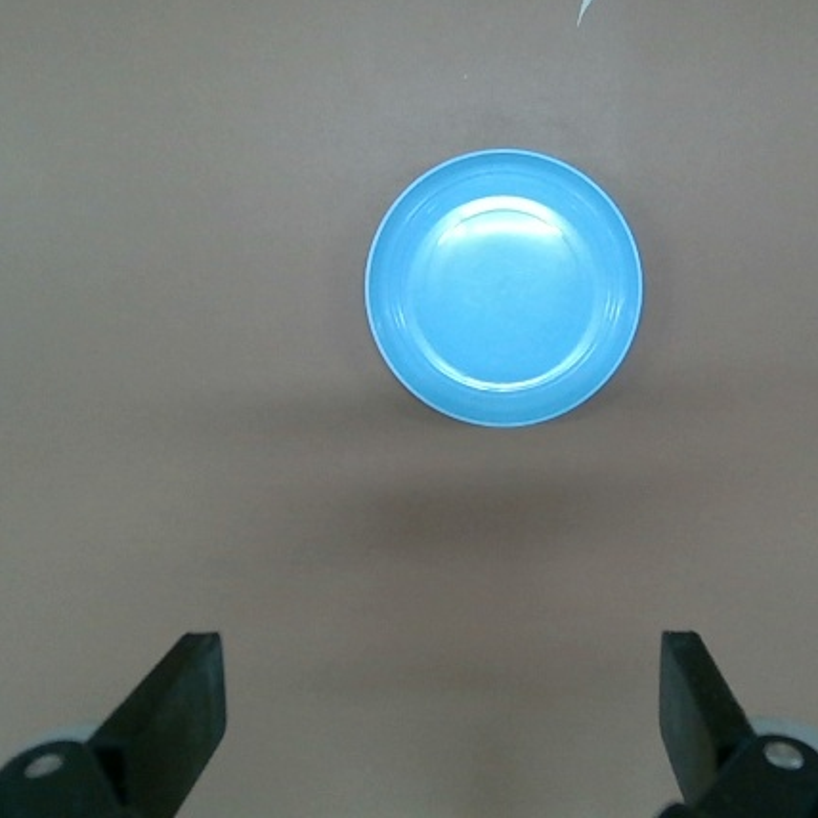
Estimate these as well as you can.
the blue plate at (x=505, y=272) horizontal side vs hand - right
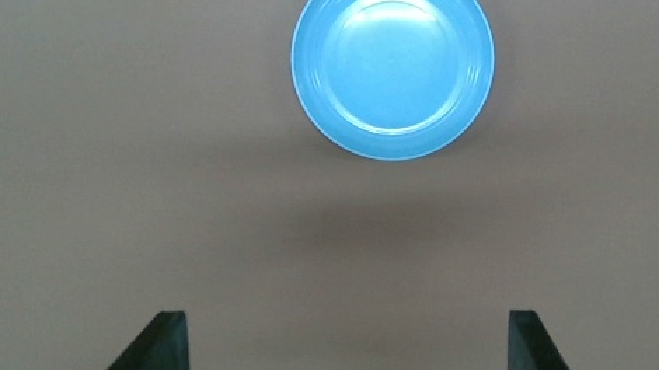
the blue plate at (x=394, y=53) horizontal side vs hand - right
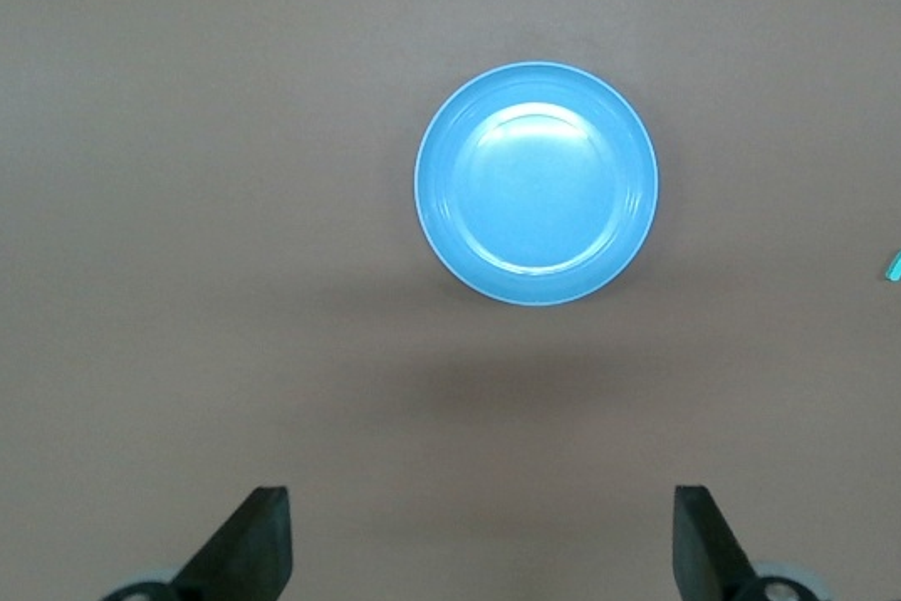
the blue plate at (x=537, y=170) horizontal side vs hand - right
